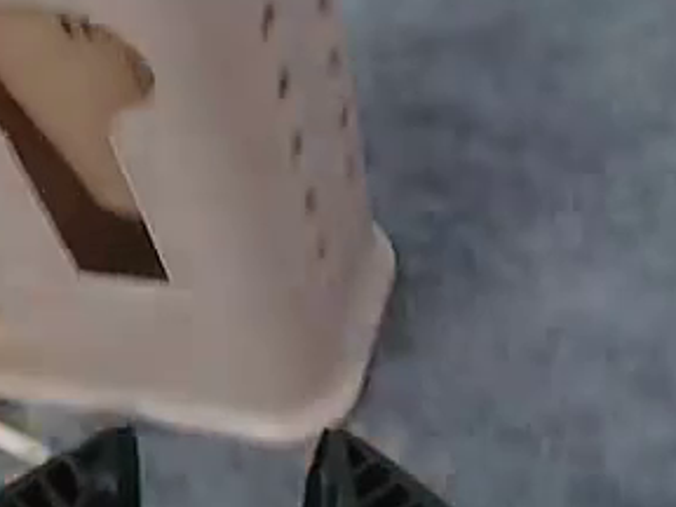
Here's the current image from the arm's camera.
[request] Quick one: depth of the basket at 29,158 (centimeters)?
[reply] In this image, the depth of the basket at 29,158 is roughly 21.6 centimetres.
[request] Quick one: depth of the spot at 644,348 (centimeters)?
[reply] In this image, the depth of the spot at 644,348 is roughly 25.4 centimetres.
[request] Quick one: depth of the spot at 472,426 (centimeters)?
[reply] In this image, the depth of the spot at 472,426 is roughly 24.7 centimetres.
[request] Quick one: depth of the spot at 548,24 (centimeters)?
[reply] In this image, the depth of the spot at 548,24 is roughly 33.9 centimetres.
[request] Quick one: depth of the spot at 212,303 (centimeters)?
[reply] In this image, the depth of the spot at 212,303 is roughly 21.7 centimetres.
